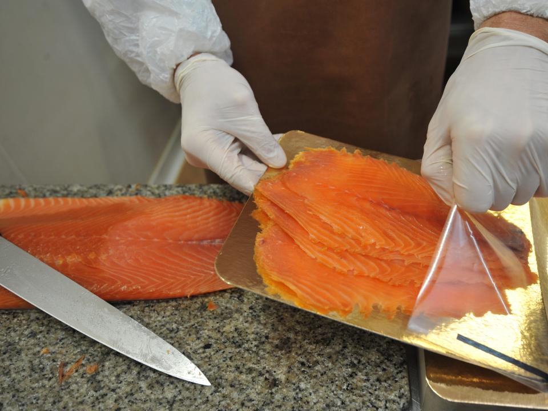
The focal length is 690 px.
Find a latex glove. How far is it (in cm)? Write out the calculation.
Pixel: (224, 123)
Edge pixels: (189, 59), (256, 183)
Span in the image = sqrt((256 - 189)**2 + (183 - 59)**2) = 141 px
True span ~ 13.0 cm
Distance = focal length * true span / span in the image = 690 * 13.0 / 141 = 63.6 cm
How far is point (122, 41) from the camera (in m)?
0.696
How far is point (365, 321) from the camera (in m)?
0.520
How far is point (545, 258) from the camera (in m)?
0.557
